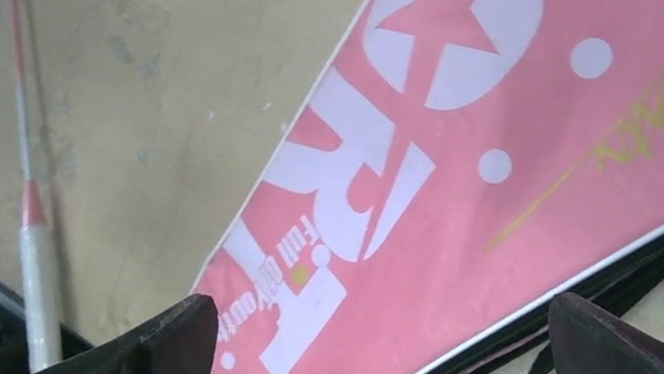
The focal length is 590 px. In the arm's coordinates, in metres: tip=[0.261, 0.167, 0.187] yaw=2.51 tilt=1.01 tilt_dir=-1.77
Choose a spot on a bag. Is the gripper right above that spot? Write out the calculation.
Bag: at (607, 64)
Spot straight below the gripper: (552, 273)
Error right in the picture ≈ 0.021 m
Error up in the picture ≈ 0.090 m
Picture right, in the arm's axes = (cos(yaw), sin(yaw)) = (cos(2.51), sin(2.51)) = (-0.807, 0.590)
Picture up, in the arm's axes = (-sin(yaw), cos(yaw)) = (-0.590, -0.807)
Move = error right * picture right + error up * picture up = 0.021 * (-0.807, 0.590) + 0.090 * (-0.590, -0.807) = (-0.070, -0.060) m
New position = tip + move = (0.261, 0.167) + (-0.070, -0.060) = (0.191, 0.107) m
Distance to move = sqrt((-0.070)^2 + (-0.060)^2) = 0.092 m
Lined up (within 0.02 m)? 0.092 >= 0.02, so no
